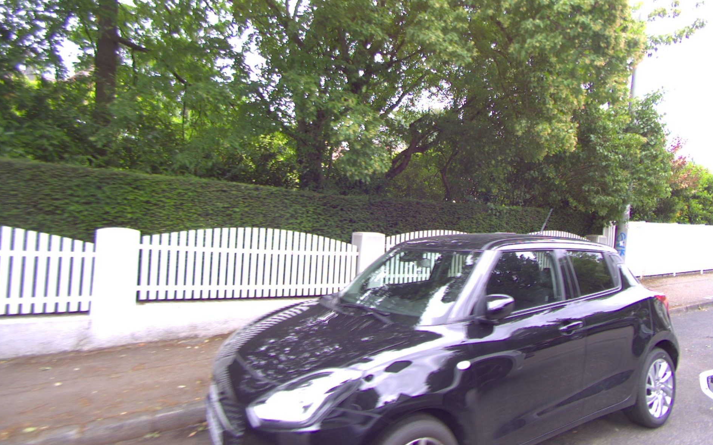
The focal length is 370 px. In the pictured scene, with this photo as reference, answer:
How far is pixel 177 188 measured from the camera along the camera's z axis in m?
5.09

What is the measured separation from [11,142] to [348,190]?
5.39 meters

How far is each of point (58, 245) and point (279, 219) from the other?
2724mm

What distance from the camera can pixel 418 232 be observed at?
6840 millimetres

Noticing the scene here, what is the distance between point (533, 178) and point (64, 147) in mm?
10407

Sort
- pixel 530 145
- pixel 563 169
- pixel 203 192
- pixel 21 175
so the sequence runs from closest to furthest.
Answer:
pixel 21 175 → pixel 203 192 → pixel 530 145 → pixel 563 169

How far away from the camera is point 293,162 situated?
9.12m

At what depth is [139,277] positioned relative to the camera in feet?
14.8

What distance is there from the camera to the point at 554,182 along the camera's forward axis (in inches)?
355

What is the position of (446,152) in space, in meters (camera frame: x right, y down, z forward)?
(2.39, -1.80, 9.97)

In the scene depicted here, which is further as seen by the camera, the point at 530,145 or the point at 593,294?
the point at 530,145

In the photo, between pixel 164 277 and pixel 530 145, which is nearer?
pixel 164 277

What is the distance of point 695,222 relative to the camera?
510 inches

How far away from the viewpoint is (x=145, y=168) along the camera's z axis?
20.4ft

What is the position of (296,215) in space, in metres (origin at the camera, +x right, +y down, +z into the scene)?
(-0.96, -0.11, 6.00)

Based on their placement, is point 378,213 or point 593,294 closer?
point 593,294

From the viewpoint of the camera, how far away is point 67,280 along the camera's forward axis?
4571mm

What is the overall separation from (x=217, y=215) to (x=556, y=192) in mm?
7888

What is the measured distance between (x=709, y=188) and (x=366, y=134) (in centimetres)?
1504

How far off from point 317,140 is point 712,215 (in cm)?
1571

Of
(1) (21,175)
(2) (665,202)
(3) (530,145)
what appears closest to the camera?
(1) (21,175)

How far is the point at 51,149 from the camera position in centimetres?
577

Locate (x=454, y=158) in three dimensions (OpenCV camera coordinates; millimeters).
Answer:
(2714, -1711, 10414)
